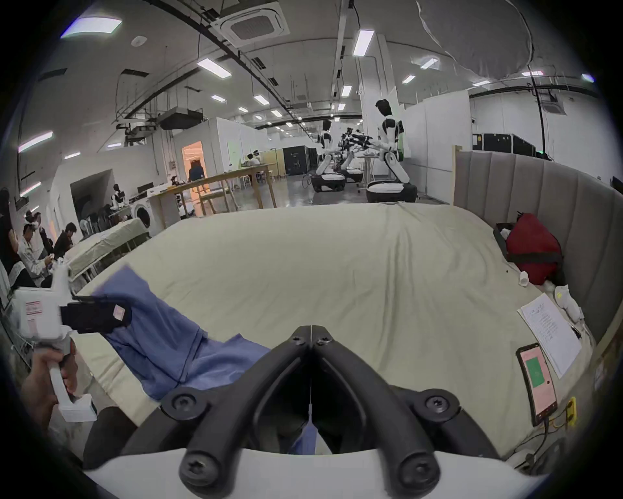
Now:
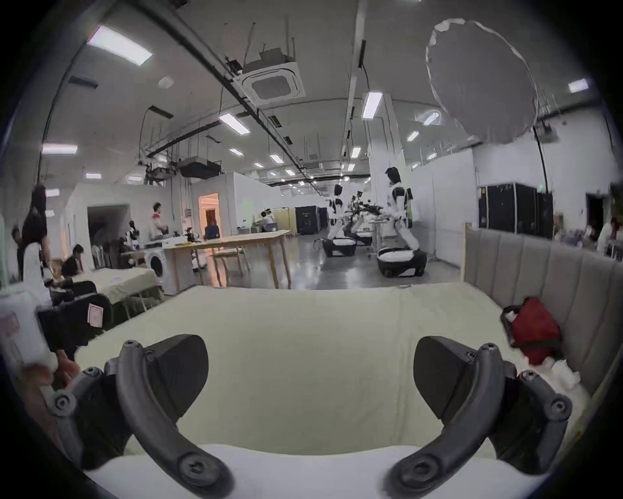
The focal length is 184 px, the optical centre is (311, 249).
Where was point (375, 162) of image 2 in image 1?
[366, 101]
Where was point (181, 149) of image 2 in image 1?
[160, 103]
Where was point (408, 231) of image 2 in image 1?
[398, 164]
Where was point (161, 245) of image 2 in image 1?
[145, 194]
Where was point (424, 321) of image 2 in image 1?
[413, 229]
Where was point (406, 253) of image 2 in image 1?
[395, 186]
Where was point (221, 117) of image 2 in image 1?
[200, 63]
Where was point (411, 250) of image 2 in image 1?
[401, 183]
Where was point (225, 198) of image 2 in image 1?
[209, 145]
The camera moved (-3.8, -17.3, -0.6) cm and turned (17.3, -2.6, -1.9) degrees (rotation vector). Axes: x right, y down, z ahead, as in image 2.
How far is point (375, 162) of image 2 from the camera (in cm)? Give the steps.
Match in image 1: (366, 101)
Lens distortion: too large to triangulate
Estimated depth ≈ 525.7 cm
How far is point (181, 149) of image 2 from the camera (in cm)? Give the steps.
Match in image 1: (160, 103)
Lens distortion: too large to triangulate
Estimated depth ≈ 572.1 cm
